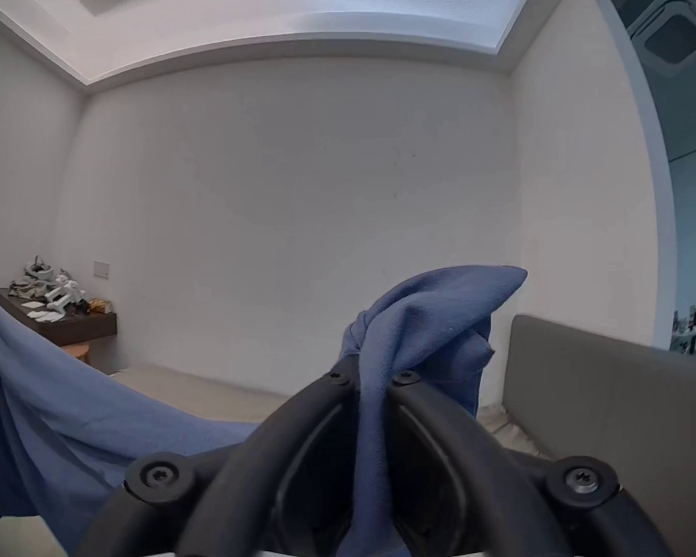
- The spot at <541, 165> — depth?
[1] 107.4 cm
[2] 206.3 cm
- [1] 107.4 cm
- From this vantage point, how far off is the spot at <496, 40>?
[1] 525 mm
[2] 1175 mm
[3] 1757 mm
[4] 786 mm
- [2] 1175 mm
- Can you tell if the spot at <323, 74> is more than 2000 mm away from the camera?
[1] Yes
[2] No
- [2] No
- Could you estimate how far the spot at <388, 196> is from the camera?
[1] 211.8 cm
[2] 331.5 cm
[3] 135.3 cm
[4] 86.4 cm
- [3] 135.3 cm
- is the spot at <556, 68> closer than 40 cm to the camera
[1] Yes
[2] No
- [2] No
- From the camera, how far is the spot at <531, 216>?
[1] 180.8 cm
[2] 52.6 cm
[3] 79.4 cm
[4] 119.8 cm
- [4] 119.8 cm
